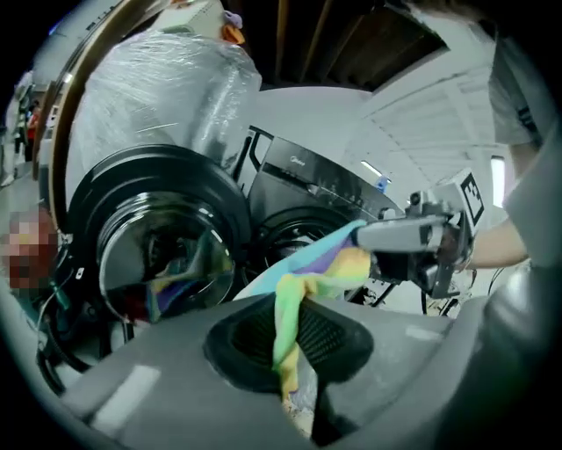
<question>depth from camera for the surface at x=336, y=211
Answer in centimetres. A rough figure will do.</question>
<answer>Estimated at 42 centimetres.</answer>
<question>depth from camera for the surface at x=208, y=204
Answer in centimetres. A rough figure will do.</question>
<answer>Estimated at 25 centimetres.</answer>
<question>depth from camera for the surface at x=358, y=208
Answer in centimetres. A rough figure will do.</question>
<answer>Estimated at 41 centimetres.</answer>
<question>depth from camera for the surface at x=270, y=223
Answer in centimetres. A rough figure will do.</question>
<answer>Estimated at 44 centimetres.</answer>
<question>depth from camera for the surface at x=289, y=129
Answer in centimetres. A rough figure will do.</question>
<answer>Estimated at 128 centimetres.</answer>
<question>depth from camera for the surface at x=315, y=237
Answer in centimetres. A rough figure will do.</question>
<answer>Estimated at 49 centimetres.</answer>
